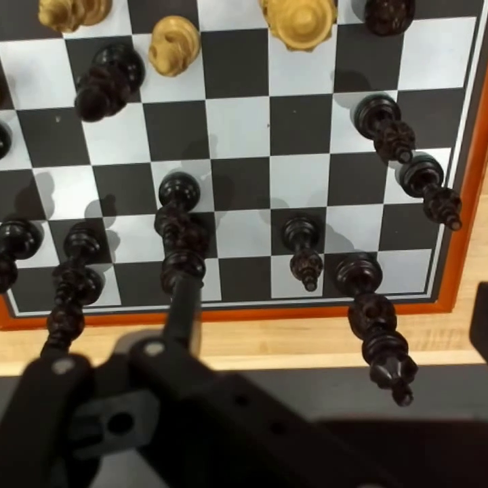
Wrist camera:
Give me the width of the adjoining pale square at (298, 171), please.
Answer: 3.9 cm.
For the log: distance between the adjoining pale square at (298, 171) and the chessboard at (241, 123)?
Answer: 5.0 cm.
